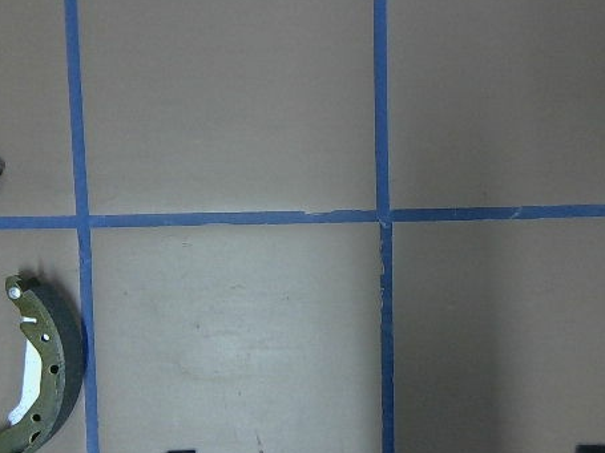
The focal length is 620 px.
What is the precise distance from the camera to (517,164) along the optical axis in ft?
1.562

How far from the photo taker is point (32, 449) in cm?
48.5

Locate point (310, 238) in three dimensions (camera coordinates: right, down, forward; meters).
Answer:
(0.006, 0.010, 0.488)

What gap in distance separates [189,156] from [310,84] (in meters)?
0.110

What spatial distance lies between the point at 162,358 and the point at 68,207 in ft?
0.462

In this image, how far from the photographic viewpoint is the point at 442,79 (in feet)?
1.562

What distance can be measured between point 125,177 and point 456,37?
0.919ft

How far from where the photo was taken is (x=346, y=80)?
480 millimetres

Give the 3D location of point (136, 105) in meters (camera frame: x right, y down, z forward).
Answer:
(-0.129, -0.094, 0.491)

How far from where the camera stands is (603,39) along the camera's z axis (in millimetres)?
467

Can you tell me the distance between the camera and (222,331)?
49.7 cm

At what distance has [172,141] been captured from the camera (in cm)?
49.1

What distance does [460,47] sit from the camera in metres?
0.474

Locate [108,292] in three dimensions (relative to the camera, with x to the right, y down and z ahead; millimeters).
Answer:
(-155, 53, 500)

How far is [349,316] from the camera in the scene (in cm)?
49.0

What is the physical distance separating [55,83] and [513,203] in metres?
0.371

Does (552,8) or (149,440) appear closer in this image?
(552,8)

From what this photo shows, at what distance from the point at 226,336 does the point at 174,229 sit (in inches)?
3.75

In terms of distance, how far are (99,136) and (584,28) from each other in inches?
15.20
